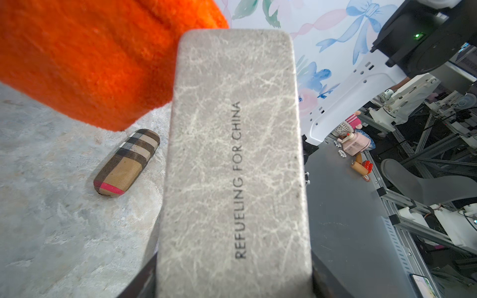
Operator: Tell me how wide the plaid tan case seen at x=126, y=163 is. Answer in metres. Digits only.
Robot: 0.063
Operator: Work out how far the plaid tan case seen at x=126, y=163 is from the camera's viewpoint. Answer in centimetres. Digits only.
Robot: 33.1
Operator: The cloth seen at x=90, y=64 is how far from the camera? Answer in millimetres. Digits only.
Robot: 91
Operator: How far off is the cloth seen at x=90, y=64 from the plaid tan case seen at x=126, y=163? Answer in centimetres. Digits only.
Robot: 28.3
